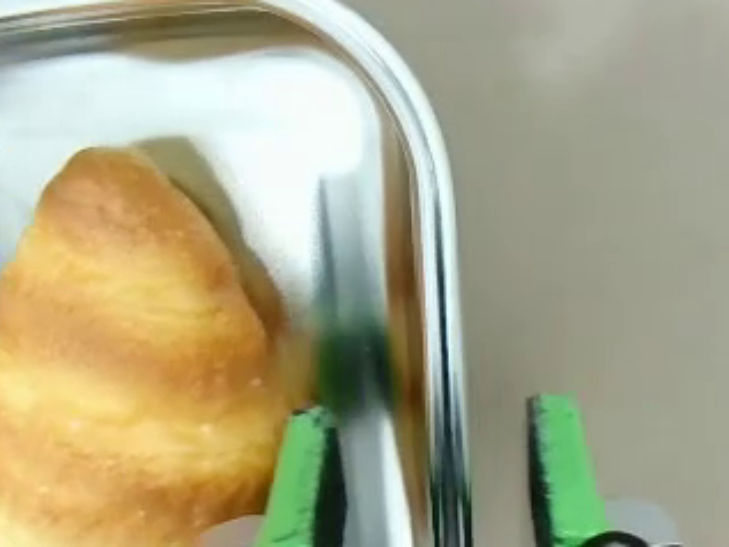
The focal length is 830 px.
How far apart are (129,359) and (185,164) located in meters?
0.042

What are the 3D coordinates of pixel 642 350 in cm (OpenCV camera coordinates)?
(5.5, 1.5, 16.0)

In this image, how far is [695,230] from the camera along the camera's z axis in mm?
151

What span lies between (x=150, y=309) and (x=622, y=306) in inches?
3.47

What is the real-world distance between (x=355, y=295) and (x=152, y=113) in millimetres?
52

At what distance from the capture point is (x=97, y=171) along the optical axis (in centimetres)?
13.9

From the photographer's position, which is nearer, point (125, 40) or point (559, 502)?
point (559, 502)

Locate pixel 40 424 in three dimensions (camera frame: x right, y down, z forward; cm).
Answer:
(-5.5, 2.5, 13.4)

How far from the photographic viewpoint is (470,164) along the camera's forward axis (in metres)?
0.153

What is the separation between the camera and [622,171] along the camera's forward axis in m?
0.149

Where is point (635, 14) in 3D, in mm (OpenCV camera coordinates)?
(48, -47, 140)

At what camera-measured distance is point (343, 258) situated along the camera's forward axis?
0.160 meters

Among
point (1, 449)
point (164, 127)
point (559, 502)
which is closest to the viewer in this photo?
point (559, 502)

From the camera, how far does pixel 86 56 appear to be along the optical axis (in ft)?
0.501

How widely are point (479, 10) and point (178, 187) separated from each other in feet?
0.214

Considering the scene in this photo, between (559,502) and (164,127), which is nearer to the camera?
(559,502)

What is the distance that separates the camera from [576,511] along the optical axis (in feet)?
0.368

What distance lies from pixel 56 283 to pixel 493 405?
0.088m

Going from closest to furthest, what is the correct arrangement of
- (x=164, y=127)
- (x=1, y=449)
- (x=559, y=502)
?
(x=559, y=502) < (x=1, y=449) < (x=164, y=127)

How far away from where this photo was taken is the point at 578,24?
0.466ft

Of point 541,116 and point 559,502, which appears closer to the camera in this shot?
point 559,502

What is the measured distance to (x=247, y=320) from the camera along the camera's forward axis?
14.5 centimetres

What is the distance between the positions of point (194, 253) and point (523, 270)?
62 mm
